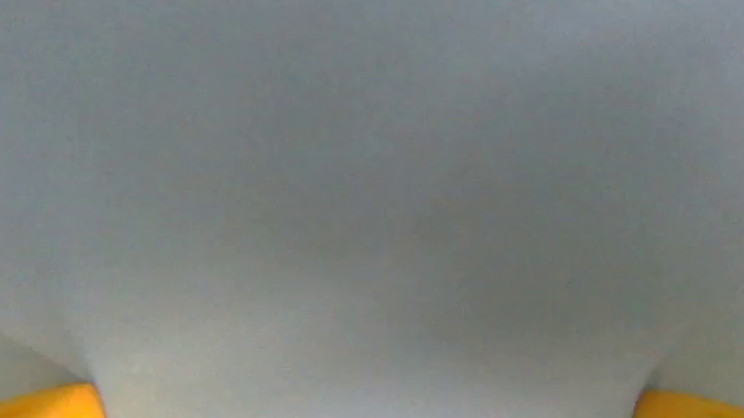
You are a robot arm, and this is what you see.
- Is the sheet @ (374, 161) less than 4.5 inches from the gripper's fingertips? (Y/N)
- Y
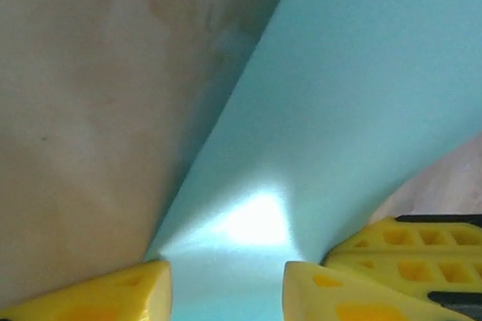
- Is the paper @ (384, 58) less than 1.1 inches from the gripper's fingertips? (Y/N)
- N
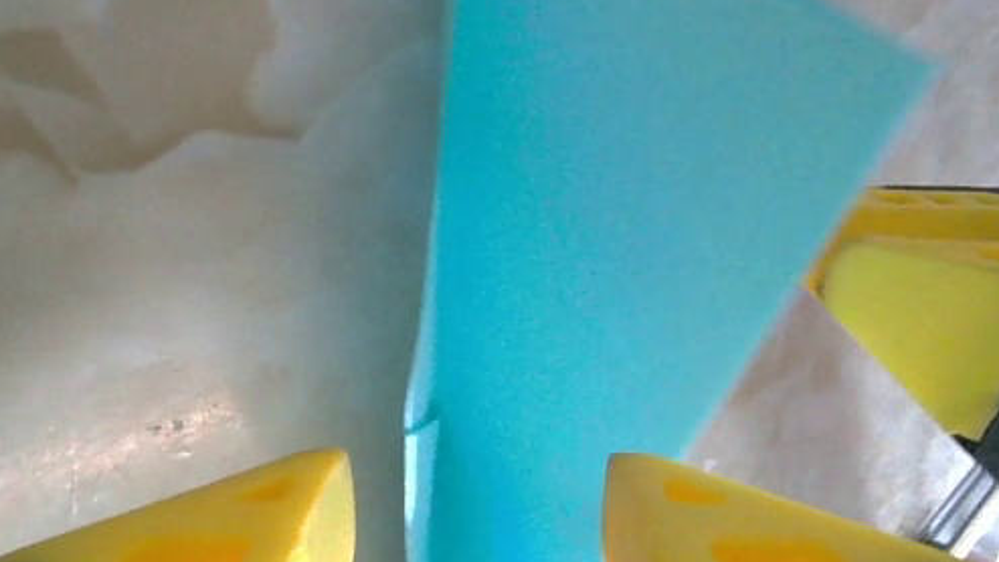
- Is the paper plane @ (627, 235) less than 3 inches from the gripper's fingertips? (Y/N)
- Y
